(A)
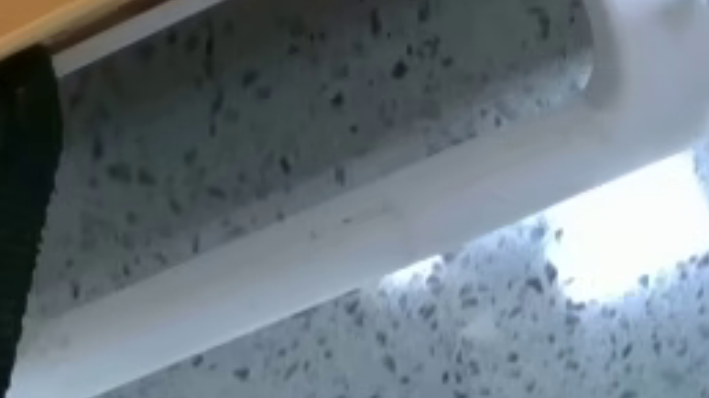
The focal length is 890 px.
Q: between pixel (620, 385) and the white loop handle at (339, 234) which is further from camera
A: pixel (620, 385)
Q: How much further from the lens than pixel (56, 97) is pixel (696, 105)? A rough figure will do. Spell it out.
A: two centimetres
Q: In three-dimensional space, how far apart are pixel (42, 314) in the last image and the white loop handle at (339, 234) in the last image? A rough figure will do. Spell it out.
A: eight centimetres
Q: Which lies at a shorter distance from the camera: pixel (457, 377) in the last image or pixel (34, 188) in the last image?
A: pixel (34, 188) in the last image
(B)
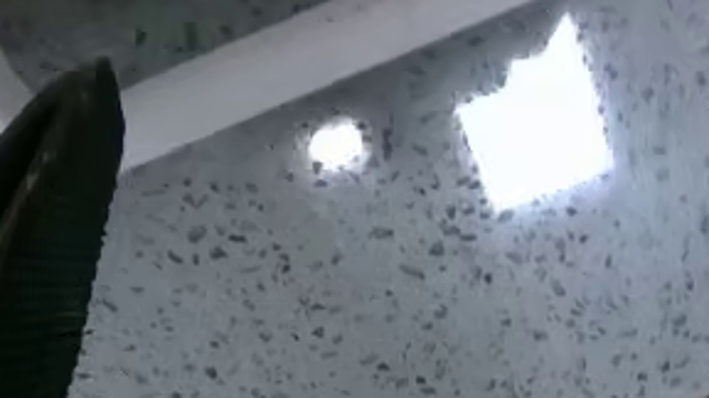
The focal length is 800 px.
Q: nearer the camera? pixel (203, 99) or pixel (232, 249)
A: pixel (203, 99)
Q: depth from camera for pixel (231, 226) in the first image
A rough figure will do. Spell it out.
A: eighteen centimetres
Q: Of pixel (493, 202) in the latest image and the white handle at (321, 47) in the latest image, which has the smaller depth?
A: the white handle at (321, 47) in the latest image
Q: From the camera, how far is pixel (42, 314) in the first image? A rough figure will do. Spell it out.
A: nineteen centimetres
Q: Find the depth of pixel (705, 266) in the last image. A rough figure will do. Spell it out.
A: twenty centimetres
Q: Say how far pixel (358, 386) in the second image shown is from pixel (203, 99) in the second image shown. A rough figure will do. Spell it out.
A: nine centimetres
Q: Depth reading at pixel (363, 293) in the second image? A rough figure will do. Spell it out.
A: twenty centimetres
